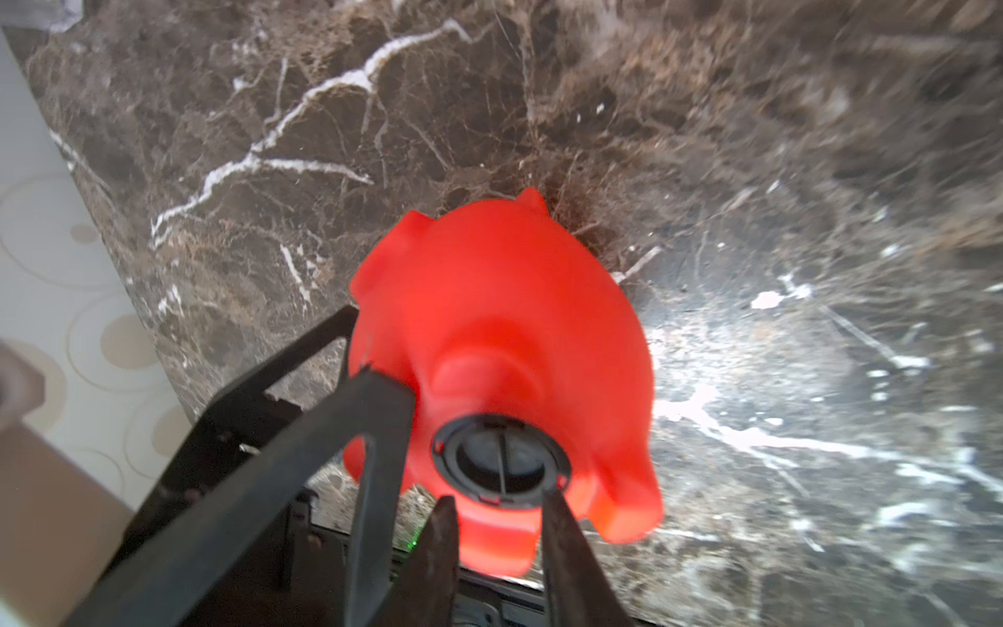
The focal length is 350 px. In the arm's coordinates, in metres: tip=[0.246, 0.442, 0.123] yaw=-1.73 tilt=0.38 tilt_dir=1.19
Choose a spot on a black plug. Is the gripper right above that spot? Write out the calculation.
Black plug: pixel (502, 461)
Going straight down, the gripper lands at: (515, 480)
Offset right in the image ≈ -0.003 m
Offset up in the image ≈ 0.008 m
Image right, in the arm's axes = (cos(yaw), sin(yaw)) = (cos(-1.73), sin(-1.73)) = (-0.159, -0.987)
Image up, in the arm's axes = (-sin(yaw), cos(yaw)) = (0.987, -0.159)
Move = offset right * image right + offset up * image up = -0.003 * (-0.159, -0.987) + 0.008 * (0.987, -0.159) = (0.008, 0.002) m
Target = tip + move = (0.246, 0.442) + (0.008, 0.002) = (0.254, 0.444) m
Length of the move = sqrt(0.008^2 + 0.002^2) = 0.008 m
Lined up (within 0.02 m)? 0.008 < 0.02, so yes
